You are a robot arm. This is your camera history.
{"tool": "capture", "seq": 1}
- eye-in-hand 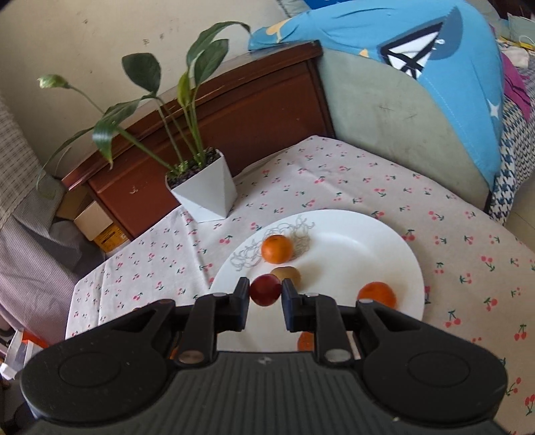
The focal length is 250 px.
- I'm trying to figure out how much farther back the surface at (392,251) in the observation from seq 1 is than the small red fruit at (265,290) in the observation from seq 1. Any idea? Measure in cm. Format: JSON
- {"estimate_cm": 6.9}
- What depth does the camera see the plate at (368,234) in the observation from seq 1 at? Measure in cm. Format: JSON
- {"estimate_cm": 23.4}
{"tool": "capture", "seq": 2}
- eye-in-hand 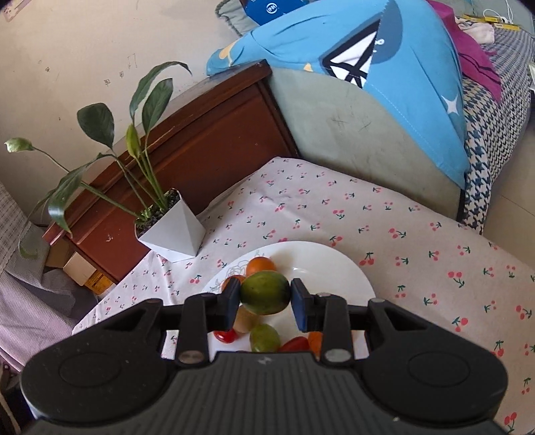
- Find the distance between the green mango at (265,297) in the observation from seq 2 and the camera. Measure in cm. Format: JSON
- {"estimate_cm": 13.0}
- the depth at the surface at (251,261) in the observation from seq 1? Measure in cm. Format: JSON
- {"estimate_cm": 27.1}
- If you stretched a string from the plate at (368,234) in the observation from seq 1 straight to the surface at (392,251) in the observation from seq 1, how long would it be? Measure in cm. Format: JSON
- {"estimate_cm": 3.4}
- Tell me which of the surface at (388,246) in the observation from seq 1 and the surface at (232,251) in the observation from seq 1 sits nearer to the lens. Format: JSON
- {"estimate": "surface at (388,246) in the observation from seq 1"}
